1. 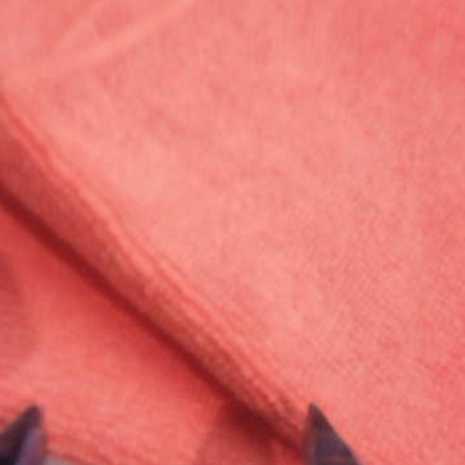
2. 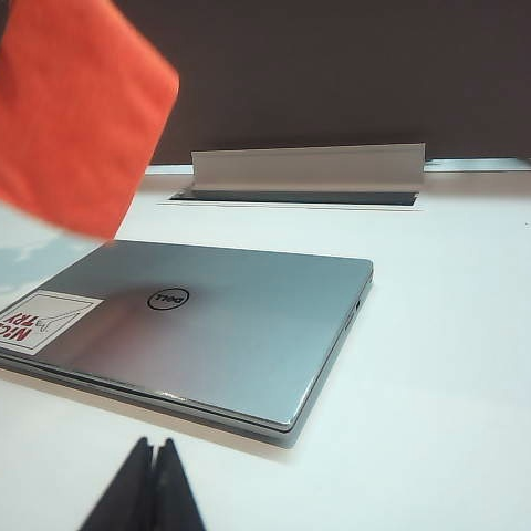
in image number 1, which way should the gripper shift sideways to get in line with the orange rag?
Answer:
right
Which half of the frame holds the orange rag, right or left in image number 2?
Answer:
left
